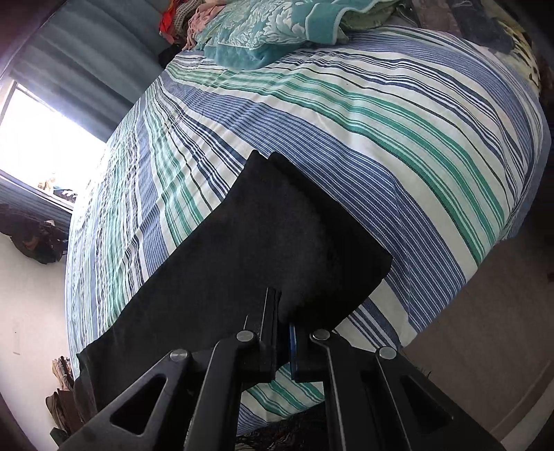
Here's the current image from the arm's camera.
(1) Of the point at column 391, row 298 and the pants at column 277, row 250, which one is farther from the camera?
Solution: The pants at column 277, row 250.
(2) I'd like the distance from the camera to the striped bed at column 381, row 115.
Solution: 14.4 cm.
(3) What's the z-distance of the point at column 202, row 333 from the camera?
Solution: 16.2 cm.
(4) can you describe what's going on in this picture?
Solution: a black gripper is reaching over a bed with a striped sheet in white, blue and green. a dark piece of clothing that looks like pants is laid out on it, with one end folded over near the gripper. there's a teal patterned cloth or pillow at the far side and a bright window off to the left.
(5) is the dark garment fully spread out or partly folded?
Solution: it's partly folded, with one end doubled over near the gripper.
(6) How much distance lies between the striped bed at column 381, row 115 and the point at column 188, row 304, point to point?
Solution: 23.9 cm.
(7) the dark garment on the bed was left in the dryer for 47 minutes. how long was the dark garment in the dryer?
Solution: 47 minutes
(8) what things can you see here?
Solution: a bed with a striped sheet, a dark garment, a teal patterned pillow or cloth, a bright window, some curtains and a black gripper.
